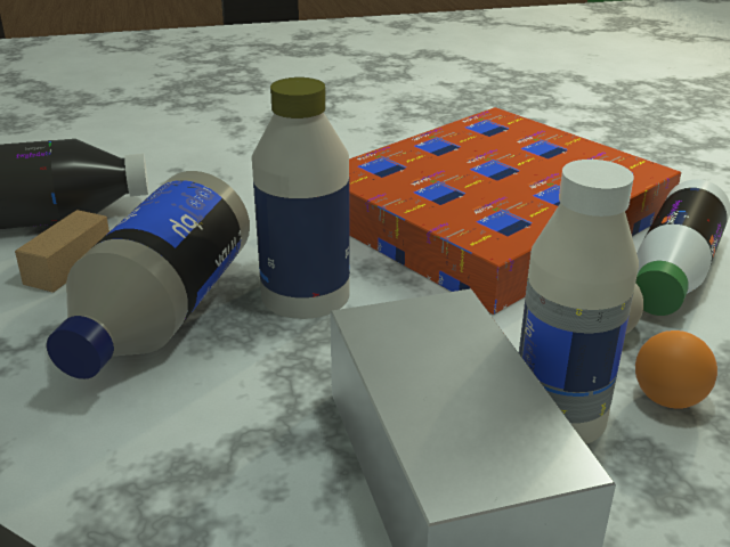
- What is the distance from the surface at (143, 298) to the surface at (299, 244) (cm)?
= 9.3
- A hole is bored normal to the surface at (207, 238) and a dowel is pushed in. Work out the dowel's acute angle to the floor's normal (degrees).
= 60
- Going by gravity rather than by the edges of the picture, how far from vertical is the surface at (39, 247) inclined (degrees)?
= 90
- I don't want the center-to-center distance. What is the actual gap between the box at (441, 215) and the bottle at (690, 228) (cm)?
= 0.6
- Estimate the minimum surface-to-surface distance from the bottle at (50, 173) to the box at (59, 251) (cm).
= 1.1
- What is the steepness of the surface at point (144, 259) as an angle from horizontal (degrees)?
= 29
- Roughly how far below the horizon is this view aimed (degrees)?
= 31
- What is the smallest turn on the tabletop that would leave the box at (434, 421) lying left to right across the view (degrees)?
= 74
